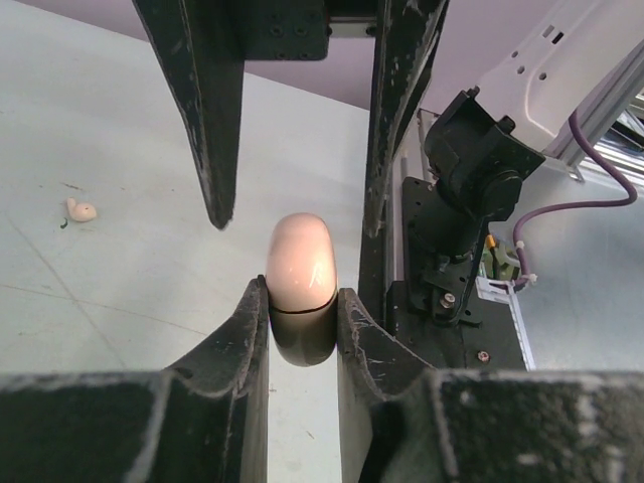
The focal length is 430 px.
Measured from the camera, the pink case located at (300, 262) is 13.1 centimeters away.
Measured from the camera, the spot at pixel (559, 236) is 53.5 centimeters away.
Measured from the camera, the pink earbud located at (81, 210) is 34.8 centimeters away.
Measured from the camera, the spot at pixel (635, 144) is 84.5 centimeters away.
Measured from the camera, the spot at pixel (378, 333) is 10.1 centimeters away.
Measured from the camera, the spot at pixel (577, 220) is 57.6 centimeters away.
